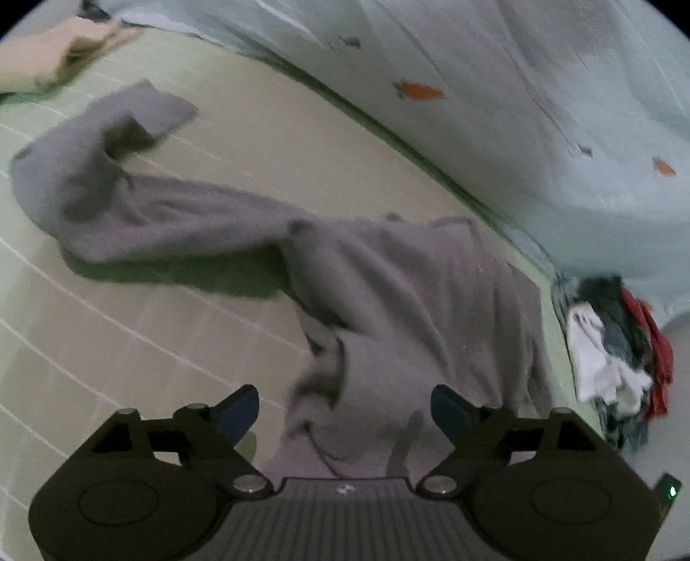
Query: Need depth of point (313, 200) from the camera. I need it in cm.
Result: Maybe 31.5cm.
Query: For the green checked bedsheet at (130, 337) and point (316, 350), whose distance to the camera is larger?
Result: Point (316, 350) is deeper.
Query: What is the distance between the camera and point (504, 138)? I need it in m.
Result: Its depth is about 0.423m.
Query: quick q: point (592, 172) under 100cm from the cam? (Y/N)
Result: Y.
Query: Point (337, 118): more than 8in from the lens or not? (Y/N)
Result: Y.
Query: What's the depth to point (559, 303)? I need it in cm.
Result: The depth is 60.9cm.
